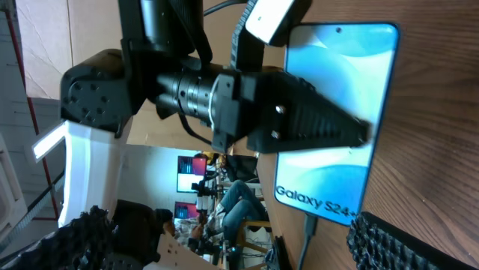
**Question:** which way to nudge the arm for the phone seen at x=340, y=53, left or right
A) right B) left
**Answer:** A)

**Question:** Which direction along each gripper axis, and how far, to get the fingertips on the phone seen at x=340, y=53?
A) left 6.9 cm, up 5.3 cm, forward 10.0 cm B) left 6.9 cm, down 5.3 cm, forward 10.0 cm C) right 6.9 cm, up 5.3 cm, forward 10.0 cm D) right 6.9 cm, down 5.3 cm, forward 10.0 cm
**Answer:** C)

